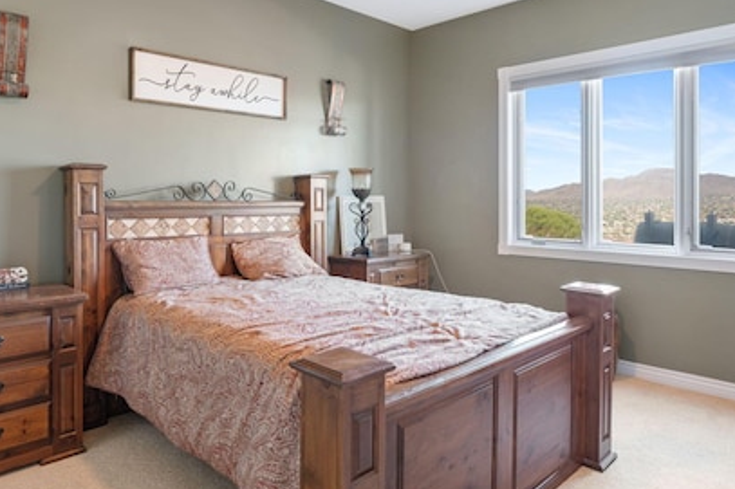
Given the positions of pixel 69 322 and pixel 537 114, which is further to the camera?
pixel 537 114

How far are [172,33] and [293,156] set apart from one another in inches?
52.9

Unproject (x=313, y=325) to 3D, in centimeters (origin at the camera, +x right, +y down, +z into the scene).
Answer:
(-24, 34, 222)

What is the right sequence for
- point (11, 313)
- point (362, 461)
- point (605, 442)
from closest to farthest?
1. point (362, 461)
2. point (11, 313)
3. point (605, 442)

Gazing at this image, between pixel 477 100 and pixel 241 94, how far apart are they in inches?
87.2

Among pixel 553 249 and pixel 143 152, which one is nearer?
pixel 143 152

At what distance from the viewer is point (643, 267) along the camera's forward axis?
13.4ft

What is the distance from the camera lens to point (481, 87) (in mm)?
4747

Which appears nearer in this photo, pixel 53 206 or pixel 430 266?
pixel 53 206

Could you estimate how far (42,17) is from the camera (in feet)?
8.95

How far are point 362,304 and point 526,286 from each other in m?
2.39

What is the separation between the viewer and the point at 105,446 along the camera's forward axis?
2.70m

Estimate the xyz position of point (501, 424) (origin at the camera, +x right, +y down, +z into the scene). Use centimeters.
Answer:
(49, 67, 207)

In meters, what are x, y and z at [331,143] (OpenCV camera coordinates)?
(-0.33, -0.91, 4.53)

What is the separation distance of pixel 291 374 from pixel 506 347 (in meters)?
0.91

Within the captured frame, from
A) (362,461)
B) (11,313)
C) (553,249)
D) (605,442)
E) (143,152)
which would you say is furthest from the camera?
(553,249)

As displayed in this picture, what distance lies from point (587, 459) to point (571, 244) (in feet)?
7.15

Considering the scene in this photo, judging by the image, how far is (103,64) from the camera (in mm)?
3014

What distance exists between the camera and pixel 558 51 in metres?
4.29

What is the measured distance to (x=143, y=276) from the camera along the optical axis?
9.48 feet

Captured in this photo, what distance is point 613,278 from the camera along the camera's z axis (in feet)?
13.9

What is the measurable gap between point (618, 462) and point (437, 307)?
1.17 meters

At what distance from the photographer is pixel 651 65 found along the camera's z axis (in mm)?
3919
